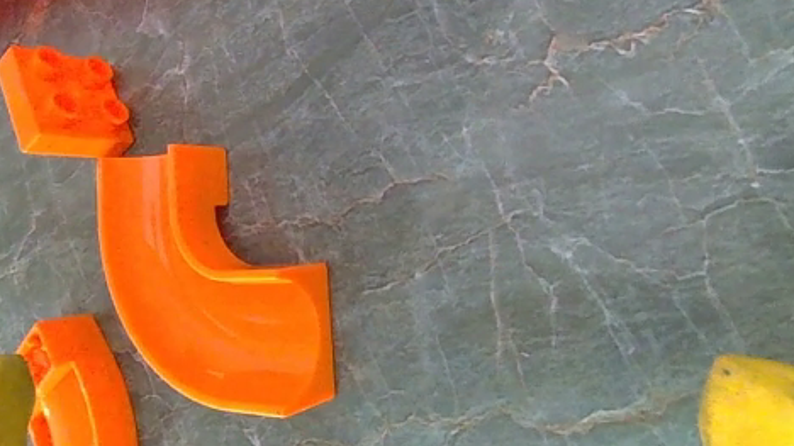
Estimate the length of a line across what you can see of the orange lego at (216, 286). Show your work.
Real size ≈ 6.5 cm
Endpoints: (202, 147), (229, 408)
Size in pixels = √((229 - 202)² + (408 - 147)²) = 262 px
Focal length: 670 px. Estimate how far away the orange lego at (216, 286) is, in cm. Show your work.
Depth = focal length · real size / size in pixels = 670 · 6.5 / 262 = 16.6 cm
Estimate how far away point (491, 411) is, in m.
0.135
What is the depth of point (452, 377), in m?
0.141
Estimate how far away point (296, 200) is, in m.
0.167
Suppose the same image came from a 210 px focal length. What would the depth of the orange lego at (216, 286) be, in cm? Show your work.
Depth = focal length · real size / size in pixels = 210 · 6.5 / 262 = 5.2 cm
